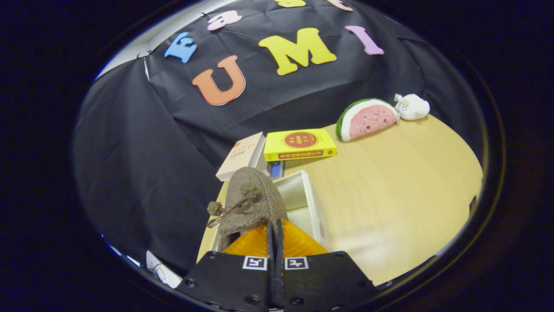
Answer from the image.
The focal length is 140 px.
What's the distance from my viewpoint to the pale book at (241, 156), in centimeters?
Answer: Roughly 58.6cm
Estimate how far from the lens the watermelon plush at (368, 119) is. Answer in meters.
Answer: Roughly 0.447m
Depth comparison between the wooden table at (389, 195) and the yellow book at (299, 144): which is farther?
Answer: The yellow book
